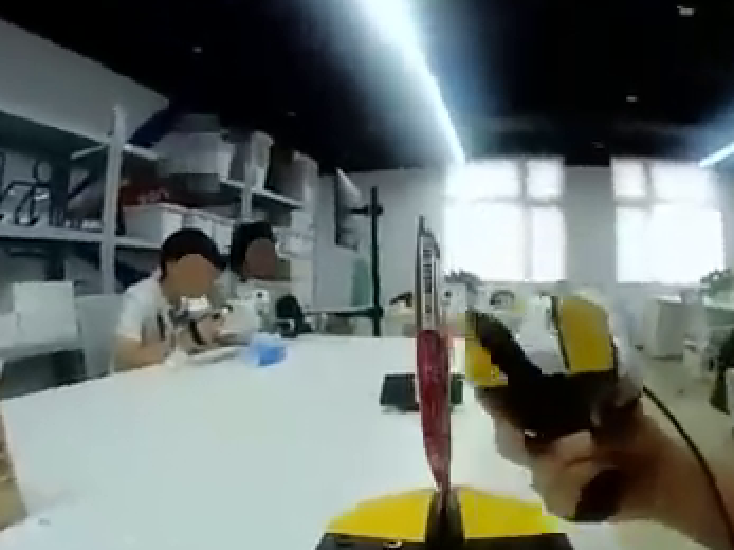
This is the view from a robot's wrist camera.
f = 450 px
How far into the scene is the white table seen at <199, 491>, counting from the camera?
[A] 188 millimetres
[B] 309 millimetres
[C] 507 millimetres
C

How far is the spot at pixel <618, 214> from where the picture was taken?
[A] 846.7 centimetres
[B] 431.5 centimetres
B

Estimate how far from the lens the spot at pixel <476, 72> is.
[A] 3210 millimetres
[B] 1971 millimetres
A

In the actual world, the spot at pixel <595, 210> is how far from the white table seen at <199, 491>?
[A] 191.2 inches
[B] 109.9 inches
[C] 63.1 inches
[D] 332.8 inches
A

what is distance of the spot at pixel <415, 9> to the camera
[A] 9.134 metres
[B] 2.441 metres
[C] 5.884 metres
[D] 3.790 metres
B

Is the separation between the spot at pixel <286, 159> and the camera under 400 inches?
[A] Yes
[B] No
A

